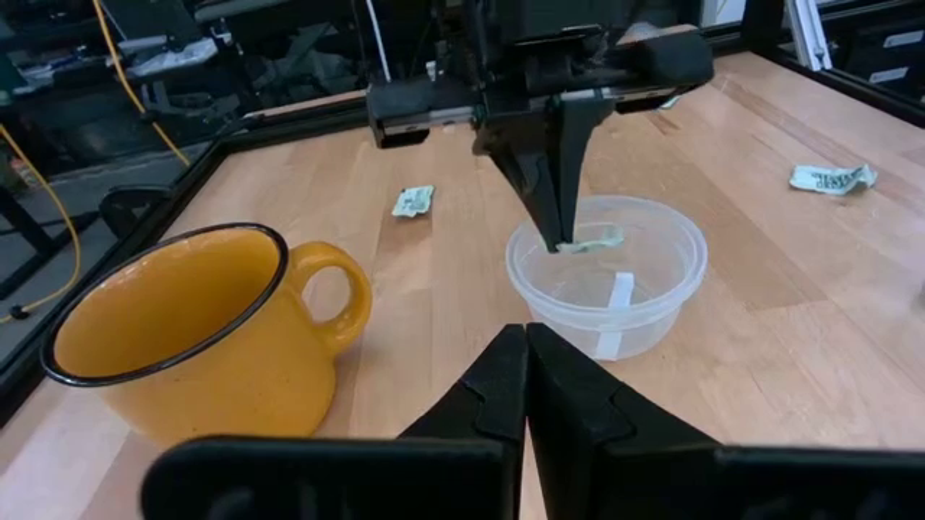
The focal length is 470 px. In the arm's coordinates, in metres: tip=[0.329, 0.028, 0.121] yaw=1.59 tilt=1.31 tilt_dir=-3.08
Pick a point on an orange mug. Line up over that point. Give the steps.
Orange mug: pixel (165, 322)
Going straight down, the gripper lands: below the image
Offset right in the image ≈ -0.196 m
Offset up in the image ≈ 0.118 m
Image right, in the arm's axes = (cos(yaw), sin(yaw)) = (cos(1.59), sin(1.59)) = (-0.019, 1.000)
Image up, in the arm's axes = (-sin(yaw), cos(yaw)) = (-1.000, -0.019)
Move = offset right · image right + offset up · image up = -0.196 · (-0.019, 1.000) + 0.118 · (-1.000, -0.019) = (-0.114, -0.198) m
New position = tip + move = (0.329, 0.028) + (-0.114, -0.198) = (0.215, -0.170) m
Distance to move = √((-0.114)² + (-0.198)²) = 0.228 m
Lined up before moving (within 0.02 m)? 0.228 ≥ 0.02, so no
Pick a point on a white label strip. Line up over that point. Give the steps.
White label strip: pixel (625, 282)
Going straight down, the gripper lands: below the image
Offset right in the image ≈ 0.075 m
Offset up in the image ≈ 0.168 m
Image right, in the arm's axes = (cos(yaw), sin(yaw)) = (cos(1.59), sin(1.59)) = (-0.019, 1.000)
Image up, in the arm's axes = (-sin(yaw), cos(yaw)) = (-1.000, -0.019)
Move = offset right · image right + offset up · image up = 0.075 · (-0.019, 1.000) + 0.168 · (-1.000, -0.019) = (-0.169, 0.072) m
New position = tip + move = (0.329, 0.028) + (-0.169, 0.072) = (0.160, 0.100) m
Distance to move = √((-0.169)² + 0.072²) = 0.184 m
Lined up before moving (within 0.02 m)? 0.184 ≥ 0.02, so no
